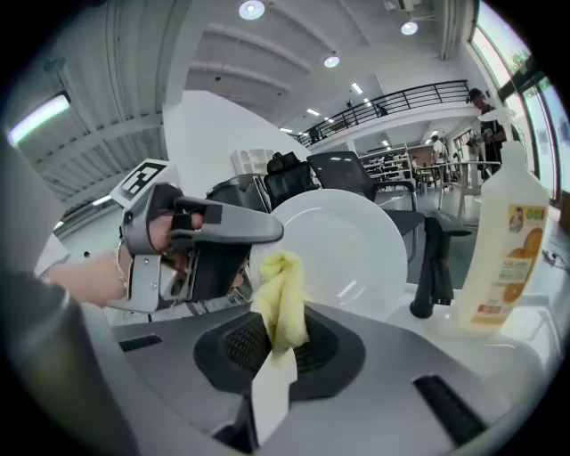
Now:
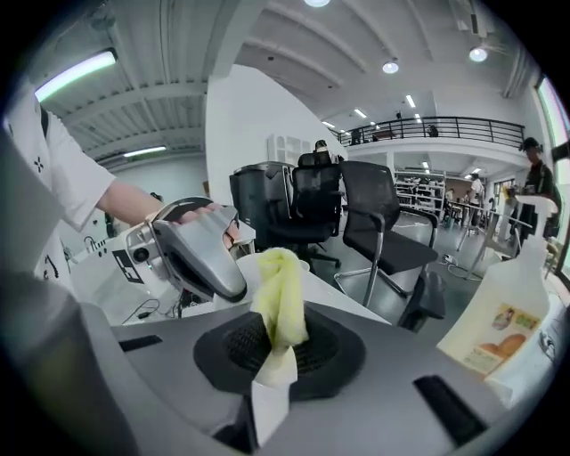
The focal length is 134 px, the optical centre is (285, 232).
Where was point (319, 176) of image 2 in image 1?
[289, 178]
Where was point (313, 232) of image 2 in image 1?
hidden
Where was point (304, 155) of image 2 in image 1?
[271, 161]
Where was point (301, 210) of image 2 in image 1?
hidden
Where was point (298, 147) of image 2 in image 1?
[263, 157]
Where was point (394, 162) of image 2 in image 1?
[356, 148]
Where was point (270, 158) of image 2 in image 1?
[238, 173]
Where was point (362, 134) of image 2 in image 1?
[320, 131]
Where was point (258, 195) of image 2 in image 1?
hidden
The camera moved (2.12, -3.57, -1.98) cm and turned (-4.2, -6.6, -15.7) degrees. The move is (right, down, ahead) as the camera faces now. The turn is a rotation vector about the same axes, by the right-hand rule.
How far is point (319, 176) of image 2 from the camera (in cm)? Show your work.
Same point in image 1: (289, 178)
Lens distortion: small
Without the rotation = (289, 178) rotated by (4.2, 6.6, 15.7) degrees = (321, 171)
Disparity in y = 171 - 176 = -5 px, too small to triangulate
Depth by eye ≈ 127.9 cm
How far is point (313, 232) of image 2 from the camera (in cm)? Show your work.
Same point in image 1: hidden, so can't triangulate
Depth by eye ≈ 97.8 cm
